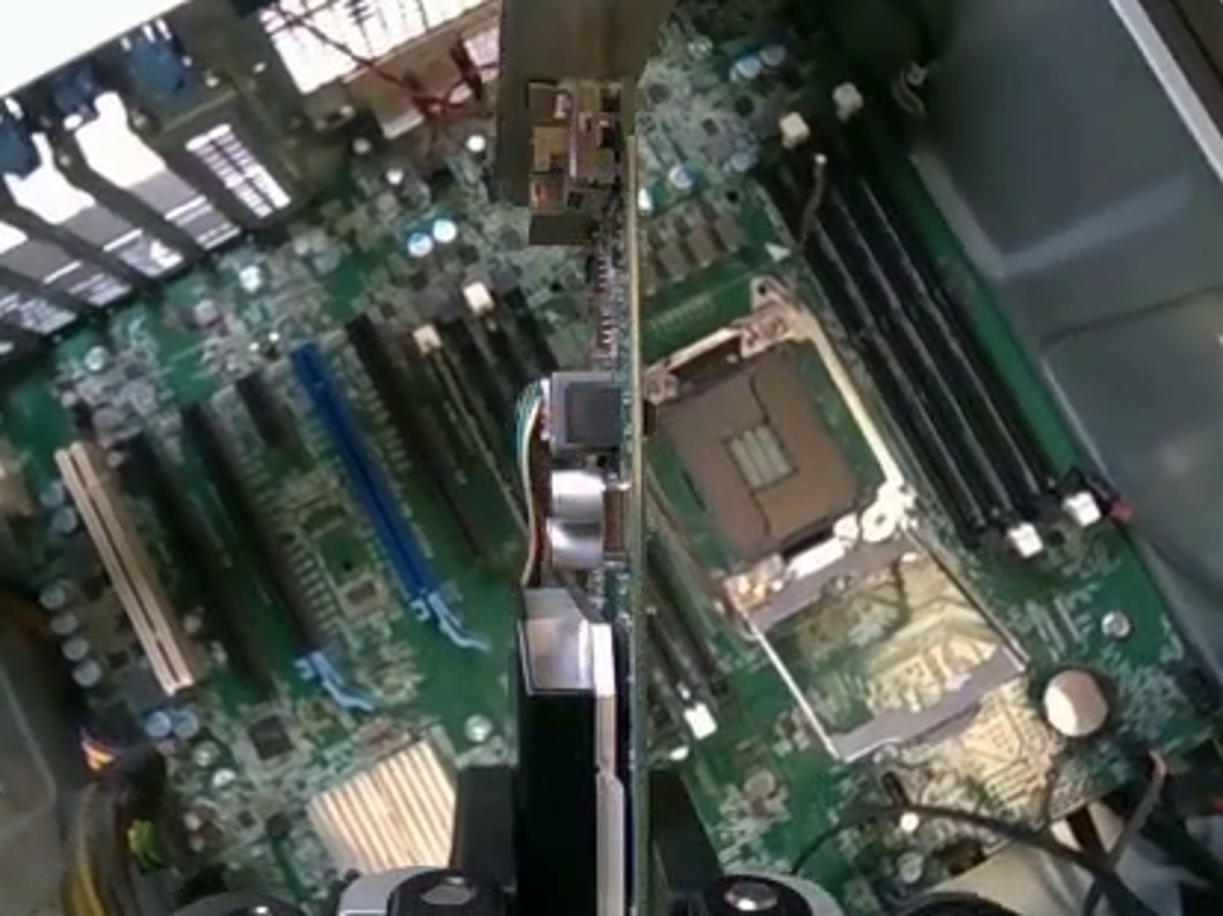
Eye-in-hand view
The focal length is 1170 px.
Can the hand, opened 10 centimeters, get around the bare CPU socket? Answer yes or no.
Yes
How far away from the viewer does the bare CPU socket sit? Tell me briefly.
Roughly 37.6 centimeters from the viewpoint.
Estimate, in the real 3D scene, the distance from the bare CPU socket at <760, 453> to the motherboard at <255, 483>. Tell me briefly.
Estimated: 16.6 centimeters.
